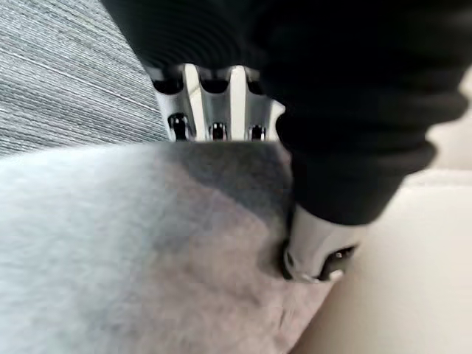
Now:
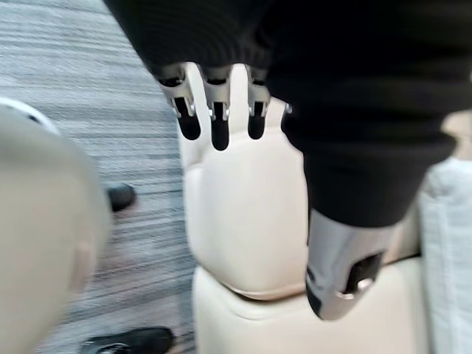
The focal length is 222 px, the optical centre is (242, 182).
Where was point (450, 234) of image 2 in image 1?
out of view
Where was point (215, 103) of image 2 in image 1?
moved
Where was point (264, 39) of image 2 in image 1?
on the gripper
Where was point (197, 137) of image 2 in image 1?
moved
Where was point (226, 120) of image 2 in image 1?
moved
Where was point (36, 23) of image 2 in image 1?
out of view
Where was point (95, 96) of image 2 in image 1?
[29, 60]
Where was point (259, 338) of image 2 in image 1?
out of view
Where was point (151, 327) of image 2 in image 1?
out of view
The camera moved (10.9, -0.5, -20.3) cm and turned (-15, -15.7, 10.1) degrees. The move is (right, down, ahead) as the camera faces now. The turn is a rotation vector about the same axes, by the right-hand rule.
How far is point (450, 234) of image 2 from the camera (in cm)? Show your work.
Same point in image 1: out of view, so can't triangulate
Depth by eye ≈ 30.3 cm
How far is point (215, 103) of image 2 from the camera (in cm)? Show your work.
Same point in image 1: it moved, so can't triangulate
Depth by eye ≈ 15.7 cm
